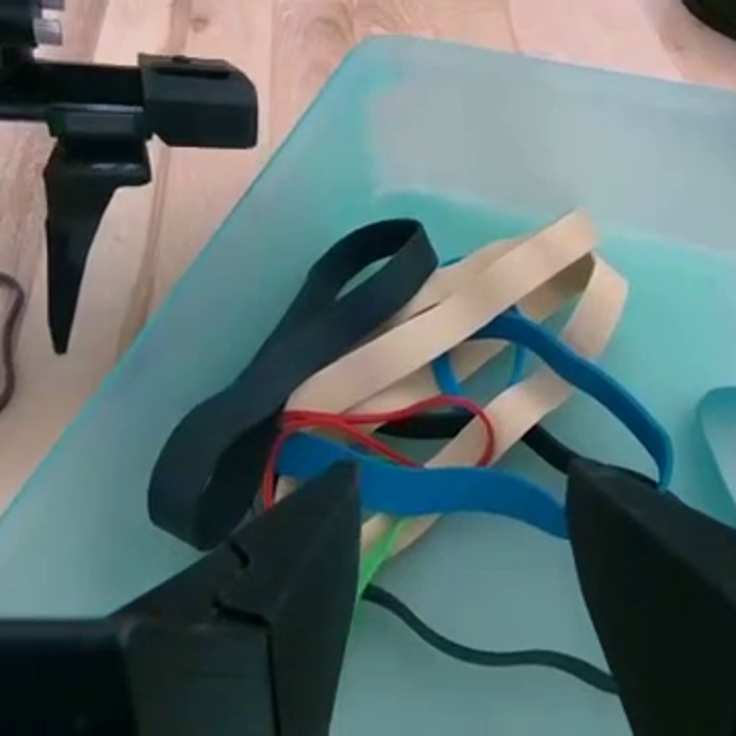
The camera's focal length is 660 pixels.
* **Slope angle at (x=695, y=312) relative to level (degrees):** 2
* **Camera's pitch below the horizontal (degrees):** 56
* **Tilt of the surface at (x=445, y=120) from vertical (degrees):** 3
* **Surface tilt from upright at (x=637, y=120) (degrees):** 1
